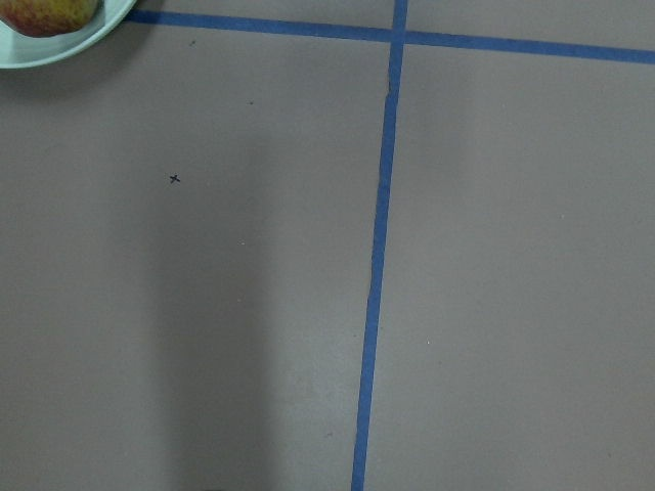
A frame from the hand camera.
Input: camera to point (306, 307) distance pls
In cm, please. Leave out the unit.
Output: 38.2
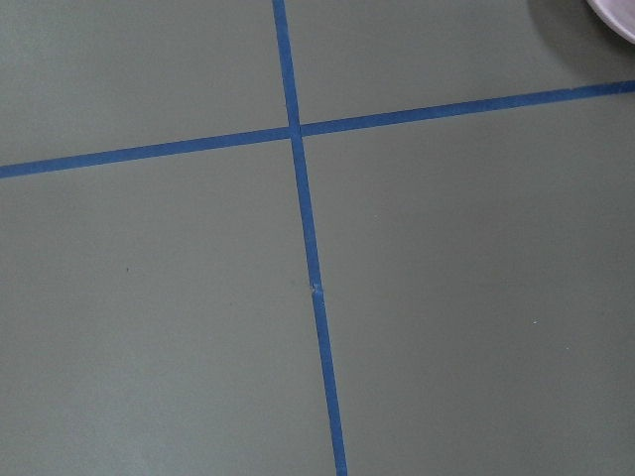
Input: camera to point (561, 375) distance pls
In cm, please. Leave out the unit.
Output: 41.0
